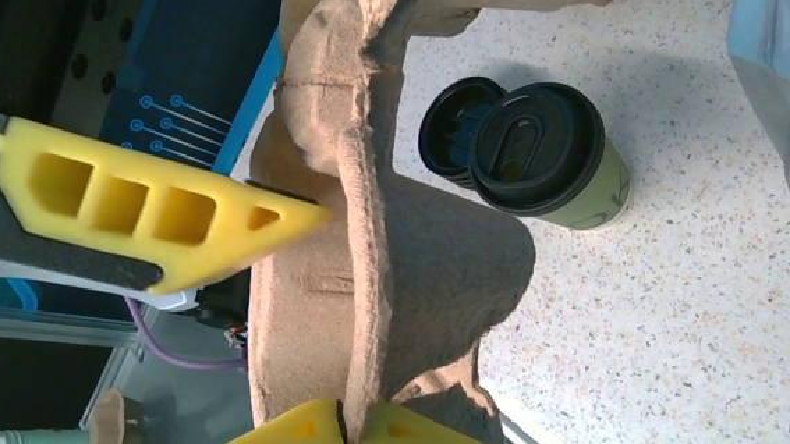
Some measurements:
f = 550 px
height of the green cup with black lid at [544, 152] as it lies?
Its top is 12.6 centimetres up.
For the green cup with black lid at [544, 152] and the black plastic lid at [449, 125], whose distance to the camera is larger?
My answer is the black plastic lid.
